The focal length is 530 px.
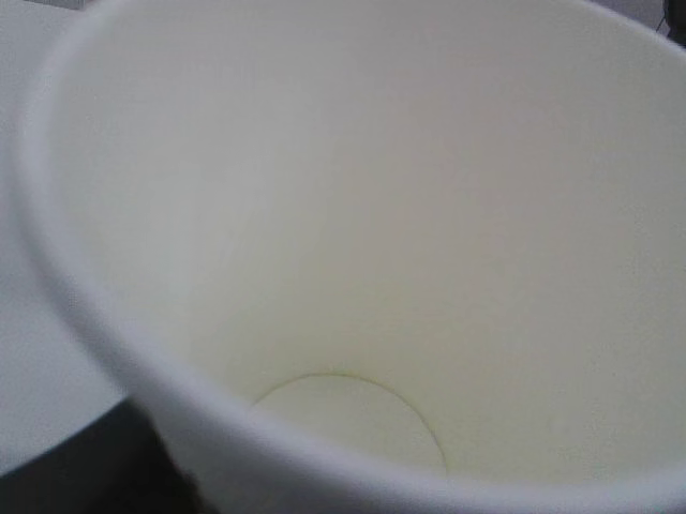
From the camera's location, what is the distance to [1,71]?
0.383m

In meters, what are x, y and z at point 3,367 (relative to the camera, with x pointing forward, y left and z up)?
(0.202, 0.129, -0.049)

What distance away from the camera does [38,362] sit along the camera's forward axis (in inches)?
8.16

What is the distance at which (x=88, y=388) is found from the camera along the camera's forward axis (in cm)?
20.3

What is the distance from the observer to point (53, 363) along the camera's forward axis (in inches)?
8.21

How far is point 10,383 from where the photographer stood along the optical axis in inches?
7.79

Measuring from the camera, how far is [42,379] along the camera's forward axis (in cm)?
20.2

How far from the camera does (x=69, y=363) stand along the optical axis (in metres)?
0.210

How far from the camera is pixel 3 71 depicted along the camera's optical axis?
38.4 cm

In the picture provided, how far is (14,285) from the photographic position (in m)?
0.234
